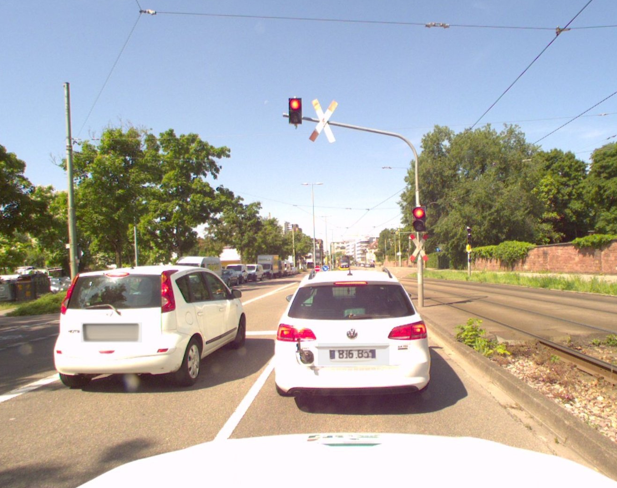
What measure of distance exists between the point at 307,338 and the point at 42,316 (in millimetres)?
17324

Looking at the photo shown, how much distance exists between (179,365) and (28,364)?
3.66m

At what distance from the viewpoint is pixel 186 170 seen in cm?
3536

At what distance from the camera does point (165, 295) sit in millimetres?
5644

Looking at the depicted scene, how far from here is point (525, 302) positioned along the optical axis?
43.6ft

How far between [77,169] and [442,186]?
1718 inches

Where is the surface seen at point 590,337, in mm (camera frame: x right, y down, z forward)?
(4938, 1606, 7534)

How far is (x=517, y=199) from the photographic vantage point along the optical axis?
4956 centimetres

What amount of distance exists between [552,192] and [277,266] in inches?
1776

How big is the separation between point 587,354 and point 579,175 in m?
80.8

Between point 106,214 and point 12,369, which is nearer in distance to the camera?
point 12,369

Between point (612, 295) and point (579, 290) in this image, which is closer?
point (612, 295)

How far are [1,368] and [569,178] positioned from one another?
276 ft

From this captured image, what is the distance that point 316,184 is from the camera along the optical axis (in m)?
49.5

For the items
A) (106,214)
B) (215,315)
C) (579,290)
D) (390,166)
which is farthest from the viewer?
(106,214)

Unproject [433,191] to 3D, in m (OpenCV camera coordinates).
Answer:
(16.30, -6.61, 57.67)

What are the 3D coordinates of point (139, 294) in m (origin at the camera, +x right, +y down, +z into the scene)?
(-2.17, 0.65, 6.02)

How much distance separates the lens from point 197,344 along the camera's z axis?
6.12 m

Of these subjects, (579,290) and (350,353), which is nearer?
(350,353)

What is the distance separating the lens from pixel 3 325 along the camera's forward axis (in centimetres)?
1549

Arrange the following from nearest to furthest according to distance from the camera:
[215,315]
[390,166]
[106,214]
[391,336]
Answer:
[391,336]
[215,315]
[390,166]
[106,214]

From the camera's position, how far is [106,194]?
24.4m

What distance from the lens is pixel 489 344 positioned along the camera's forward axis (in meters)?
7.53
